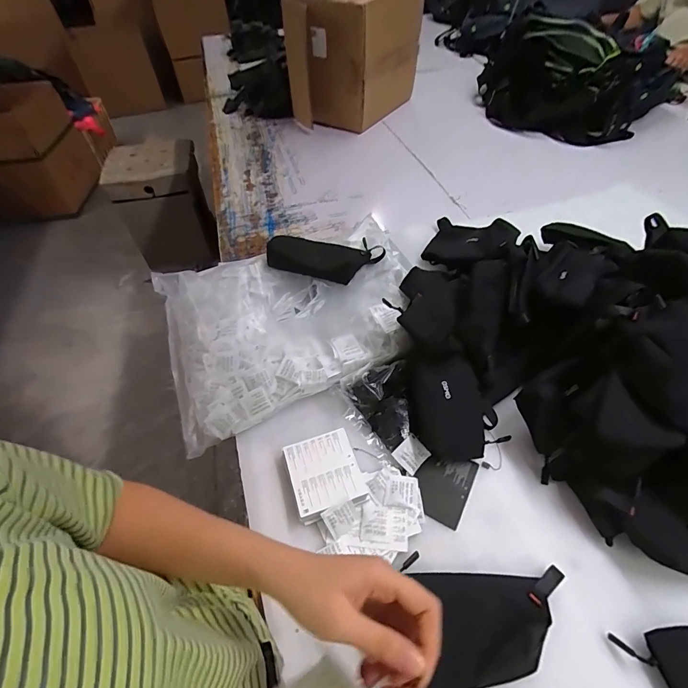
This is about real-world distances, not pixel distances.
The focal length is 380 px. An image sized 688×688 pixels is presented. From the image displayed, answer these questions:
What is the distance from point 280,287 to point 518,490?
49.8 cm

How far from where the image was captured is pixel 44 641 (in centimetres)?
18.3

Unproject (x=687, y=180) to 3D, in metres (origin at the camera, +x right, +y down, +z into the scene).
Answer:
(1.206, -0.575, 1.325)

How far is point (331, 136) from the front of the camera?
140.0 centimetres

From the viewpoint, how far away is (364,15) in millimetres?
1076

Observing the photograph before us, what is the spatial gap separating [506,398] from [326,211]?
2.215 ft

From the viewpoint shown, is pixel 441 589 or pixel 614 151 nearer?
pixel 441 589

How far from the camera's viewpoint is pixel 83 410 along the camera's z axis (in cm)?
150.1

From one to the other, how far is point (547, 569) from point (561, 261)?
491 mm

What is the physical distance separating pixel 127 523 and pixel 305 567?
0.161 m

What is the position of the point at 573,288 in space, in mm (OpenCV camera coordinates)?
(358, -86, 587)

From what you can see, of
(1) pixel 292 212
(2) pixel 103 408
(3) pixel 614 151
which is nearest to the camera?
(1) pixel 292 212

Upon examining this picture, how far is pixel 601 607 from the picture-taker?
0.417m

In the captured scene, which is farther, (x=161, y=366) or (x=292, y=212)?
(x=161, y=366)

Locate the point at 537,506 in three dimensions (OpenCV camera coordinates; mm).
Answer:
(252, 212, 492)

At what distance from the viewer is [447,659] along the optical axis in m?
0.377

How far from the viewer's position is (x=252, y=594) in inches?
17.16

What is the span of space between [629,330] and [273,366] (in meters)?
0.477

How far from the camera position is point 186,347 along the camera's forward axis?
2.040 ft

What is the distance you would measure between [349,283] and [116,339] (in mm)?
1524

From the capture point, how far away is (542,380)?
0.533 meters

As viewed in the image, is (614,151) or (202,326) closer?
(202,326)

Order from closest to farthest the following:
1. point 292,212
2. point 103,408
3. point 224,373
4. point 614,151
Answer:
1. point 224,373
2. point 292,212
3. point 614,151
4. point 103,408
